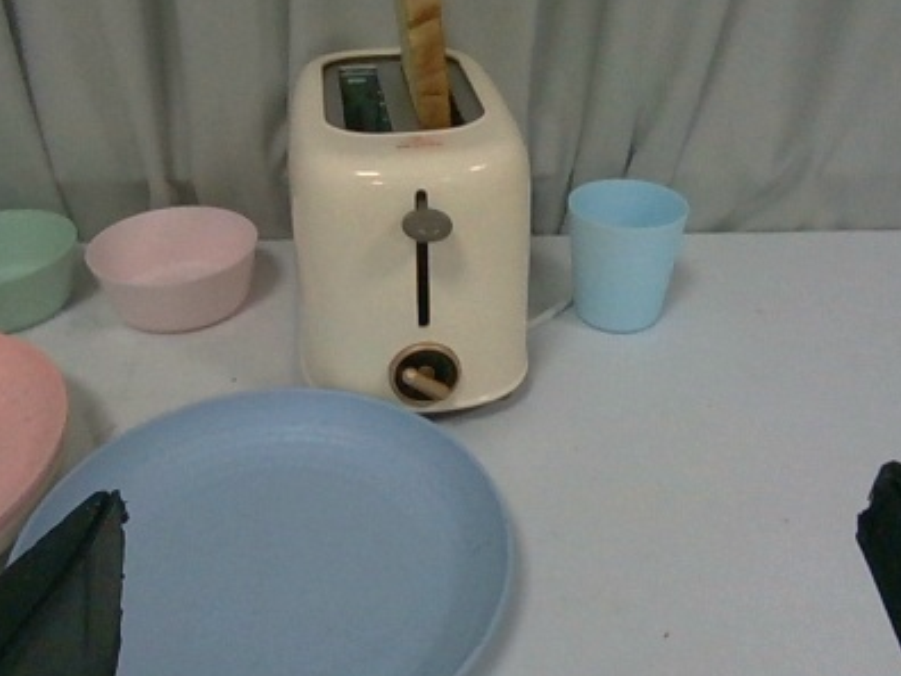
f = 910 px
end effector line-up move for the blue plate at pixel (x=280, y=567): Left 5.7 cm; down 25.4 cm
